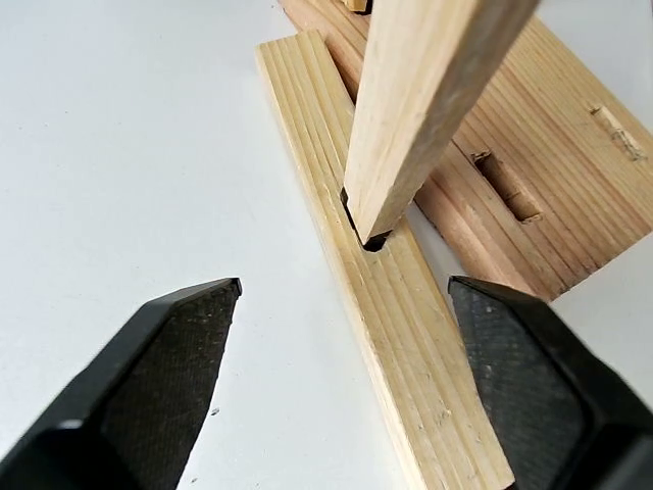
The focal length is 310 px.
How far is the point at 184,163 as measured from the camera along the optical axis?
15.6cm

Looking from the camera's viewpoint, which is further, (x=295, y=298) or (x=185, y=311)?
(x=295, y=298)

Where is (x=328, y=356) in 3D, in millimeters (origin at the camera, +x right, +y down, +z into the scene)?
(-3, 39, 130)

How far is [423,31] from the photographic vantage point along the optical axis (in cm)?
5.6

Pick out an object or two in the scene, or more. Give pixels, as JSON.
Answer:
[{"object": "crossbar stub", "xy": [429, 102]}]

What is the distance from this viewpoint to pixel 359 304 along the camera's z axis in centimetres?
12.4

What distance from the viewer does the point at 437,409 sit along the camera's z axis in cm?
11.3

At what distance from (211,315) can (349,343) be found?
0.068m

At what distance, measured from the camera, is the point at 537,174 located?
15.0 cm

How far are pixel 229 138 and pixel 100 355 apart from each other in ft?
0.449

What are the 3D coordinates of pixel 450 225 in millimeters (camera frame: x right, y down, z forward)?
(53, -18, 143)

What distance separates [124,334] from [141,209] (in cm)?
10.7

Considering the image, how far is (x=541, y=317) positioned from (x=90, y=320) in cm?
15.9

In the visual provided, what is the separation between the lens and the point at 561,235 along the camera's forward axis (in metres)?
0.137

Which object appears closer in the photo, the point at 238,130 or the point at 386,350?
the point at 386,350

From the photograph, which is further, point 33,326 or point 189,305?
point 33,326

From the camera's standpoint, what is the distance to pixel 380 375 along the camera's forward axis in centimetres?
11.8

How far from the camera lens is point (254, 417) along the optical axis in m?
0.120
